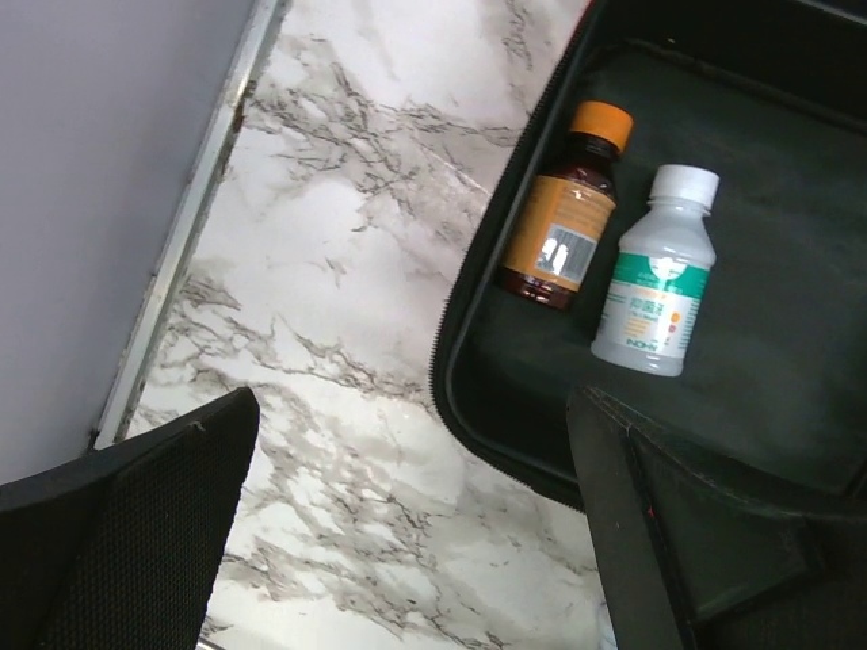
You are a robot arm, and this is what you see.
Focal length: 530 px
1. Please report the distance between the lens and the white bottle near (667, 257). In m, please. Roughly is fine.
It's about 0.25 m away.
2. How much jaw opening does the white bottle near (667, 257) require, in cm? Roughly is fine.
About 4 cm, judging by the image.
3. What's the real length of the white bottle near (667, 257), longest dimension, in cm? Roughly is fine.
I make the white bottle near (667, 257) about 10 cm.
